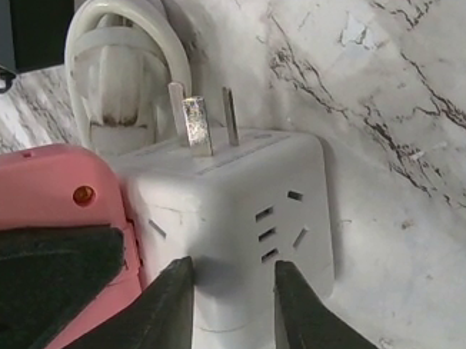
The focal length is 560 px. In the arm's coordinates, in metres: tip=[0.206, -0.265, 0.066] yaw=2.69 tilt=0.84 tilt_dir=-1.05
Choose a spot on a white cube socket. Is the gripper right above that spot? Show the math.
White cube socket: at (243, 203)
Going straight down, the gripper lands at: (241, 270)
Offset right in the image ≈ -0.002 m
Offset up in the image ≈ 0.018 m
Image right, in the arm's axes = (cos(yaw), sin(yaw)) = (cos(2.69), sin(2.69)) = (-0.900, 0.436)
Image up, in the arm's axes = (-sin(yaw), cos(yaw)) = (-0.436, -0.900)
Move = offset right * image right + offset up * image up = -0.002 * (-0.900, 0.436) + 0.018 * (-0.436, -0.900) = (-0.006, -0.017) m
Target = tip + move = (0.206, -0.265) + (-0.006, -0.017) = (0.200, -0.282) m
Distance to move = sqrt((-0.006)^2 + (-0.017)^2) = 0.018 m
Lined up (within 0.02 m)? 0.018 < 0.02, so yes
